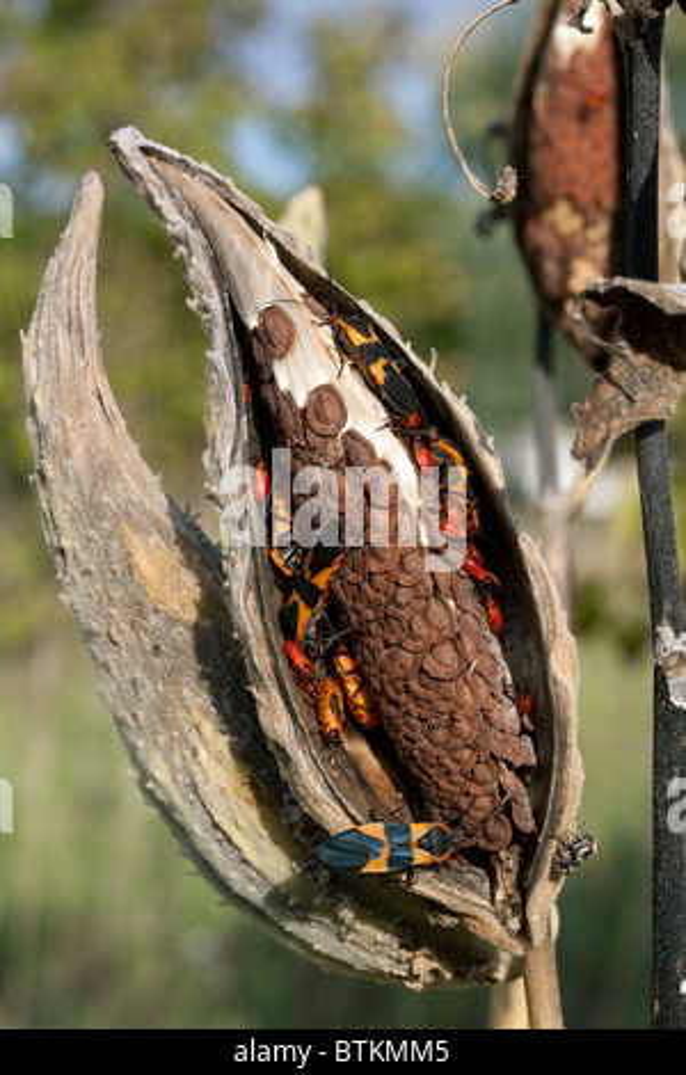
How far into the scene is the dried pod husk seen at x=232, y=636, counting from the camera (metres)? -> Approximately 0.212 metres.
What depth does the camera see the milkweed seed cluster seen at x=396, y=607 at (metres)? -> Approximately 0.196 metres.
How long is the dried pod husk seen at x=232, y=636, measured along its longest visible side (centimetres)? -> Approximately 9.8 centimetres.
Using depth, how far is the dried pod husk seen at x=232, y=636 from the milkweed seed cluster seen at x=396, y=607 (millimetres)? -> Approximately 25 millimetres.
